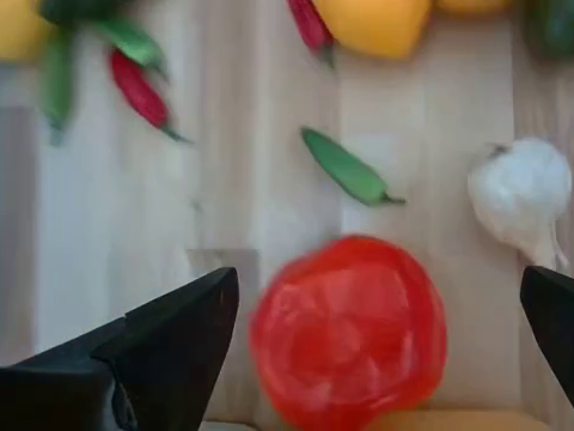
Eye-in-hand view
Q1. distance left right from fingers to the long red chili pepper at (142, 97)?
A1. I need to move sideways to line up with the long red chili pepper at (142, 97), and the move is 4.6 inches to the left.

Q2. distance left right from fingers to the red tomato?
A2. I need to move sideways to line up with the red tomato, and the move is 0.3 inches to the left.

Q3. How far ahead of your fingertips is the long red chili pepper at (142, 97), counting only the way the gripper faces?
A3. The axial distance from the jaws to the long red chili pepper at (142, 97) is 4.6 inches.

Q4. How much up or down, in end-effector terms, separates the jaws' aim from the long red chili pepper at (142, 97)?
A4. Measured in the wrist cam image, the long red chili pepper at (142, 97)'s vertical distance from the end effector's aim line is 1.8 inches up.

Q5. Does the TCP fall short of the red tomato after 2 inches along its heading?
A5. No.

Q6. Measure how far the red tomato sits above or below the gripper's centerline in the wrist view.
A6. The up/down offset of the red tomato from the tool axis, in the tool frame, is 1.3 inches down.

